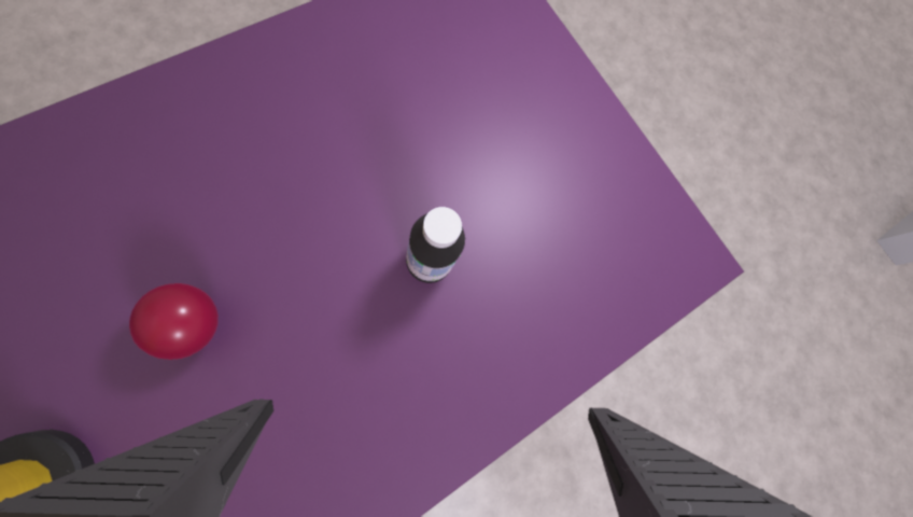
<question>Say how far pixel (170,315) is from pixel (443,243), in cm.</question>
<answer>about 23.2 centimetres</answer>
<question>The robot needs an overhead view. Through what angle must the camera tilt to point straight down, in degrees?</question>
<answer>about 16°</answer>
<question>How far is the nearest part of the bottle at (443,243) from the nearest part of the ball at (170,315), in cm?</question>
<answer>about 18.0 centimetres</answer>
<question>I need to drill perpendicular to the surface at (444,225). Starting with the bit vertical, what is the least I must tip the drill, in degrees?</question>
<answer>about 0°</answer>
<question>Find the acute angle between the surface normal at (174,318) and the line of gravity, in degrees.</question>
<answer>about 23°</answer>
